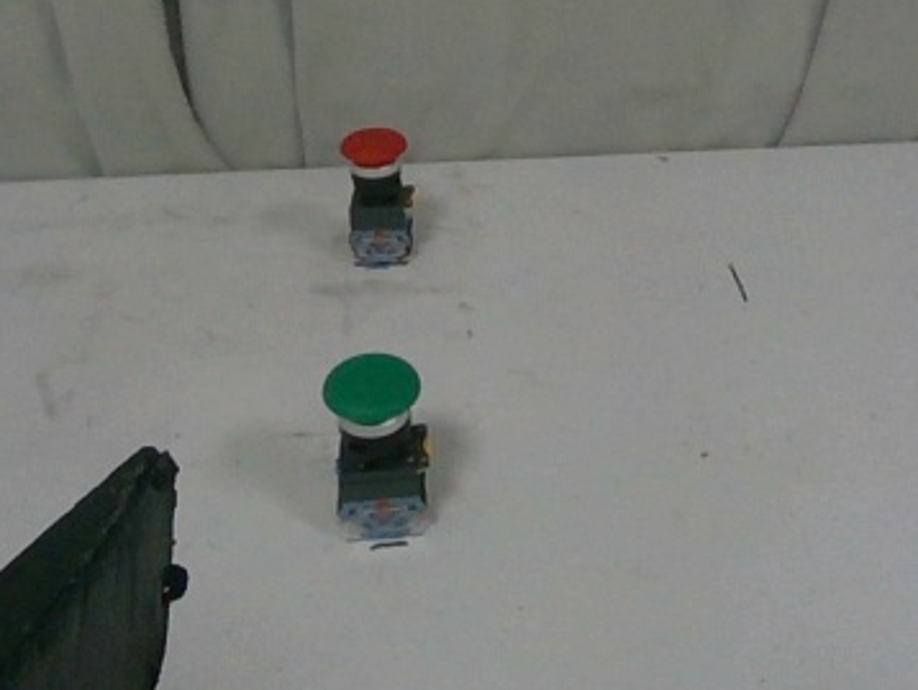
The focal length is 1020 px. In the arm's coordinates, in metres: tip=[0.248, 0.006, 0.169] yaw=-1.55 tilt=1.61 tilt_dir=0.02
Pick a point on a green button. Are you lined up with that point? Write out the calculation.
Green button: pixel (373, 388)
Spot straight below the gripper: below the image
Error right in the image ≈ -0.050 m
Error up in the image ≈ 0.239 m
Image right, in the arm's axes = (cos(yaw), sin(yaw)) = (cos(-1.55), sin(-1.55)) = (0.021, -1.000)
Image up, in the arm's axes = (-sin(yaw), cos(yaw)) = (1.000, 0.021)
Move = error right · image right + error up · image up = -0.050 · (0.021, -1.000) + 0.239 · (1.000, 0.021) = (0.238, 0.055) m
New position = tip + move = (0.248, 0.006) + (0.238, 0.055) = (0.486, 0.061) m
Distance to move = √(0.238² + 0.055²) = 0.244 m
Lined up (within 0.02 m)? 0.244 ≥ 0.02, so no
